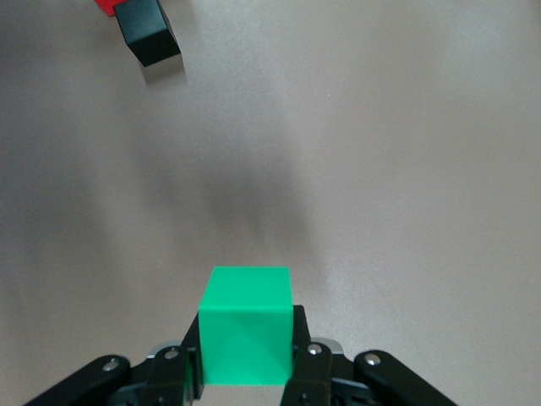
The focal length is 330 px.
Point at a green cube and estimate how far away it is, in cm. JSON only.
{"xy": [247, 302], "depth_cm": 11.9}
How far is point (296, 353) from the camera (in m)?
0.122
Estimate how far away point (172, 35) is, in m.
0.263
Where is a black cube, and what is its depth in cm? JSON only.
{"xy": [141, 19], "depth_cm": 24.7}
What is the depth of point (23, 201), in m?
0.271
